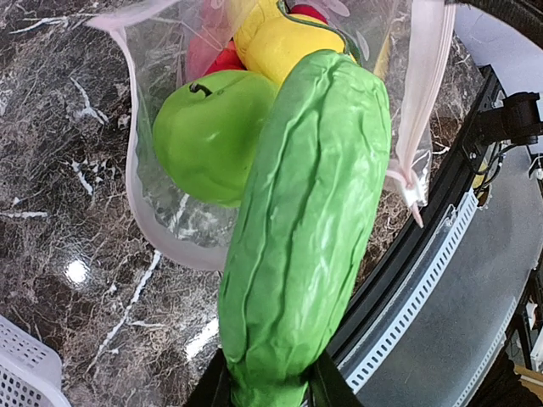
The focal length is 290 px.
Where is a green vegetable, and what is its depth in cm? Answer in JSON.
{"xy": [304, 225], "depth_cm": 7.0}
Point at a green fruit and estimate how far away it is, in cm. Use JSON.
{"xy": [208, 123], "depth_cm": 12.7}
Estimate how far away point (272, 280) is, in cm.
7.0
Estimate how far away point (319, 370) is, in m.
0.069
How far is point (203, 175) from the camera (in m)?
0.136
